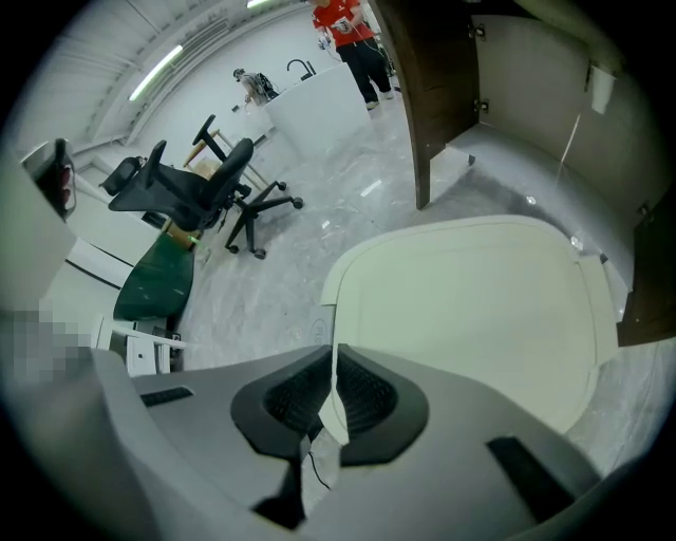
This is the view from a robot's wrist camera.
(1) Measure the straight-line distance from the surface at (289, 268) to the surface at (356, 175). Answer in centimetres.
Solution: Around 65.6 cm
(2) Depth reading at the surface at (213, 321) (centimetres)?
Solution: Around 92.5 cm
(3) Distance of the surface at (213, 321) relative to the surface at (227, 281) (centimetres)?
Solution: Around 30.6 cm
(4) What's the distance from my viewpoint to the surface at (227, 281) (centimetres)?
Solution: Around 102.2 cm
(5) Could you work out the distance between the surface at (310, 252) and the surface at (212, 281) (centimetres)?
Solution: Around 101.1 cm
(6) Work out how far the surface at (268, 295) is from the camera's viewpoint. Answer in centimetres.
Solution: Around 77.7 cm
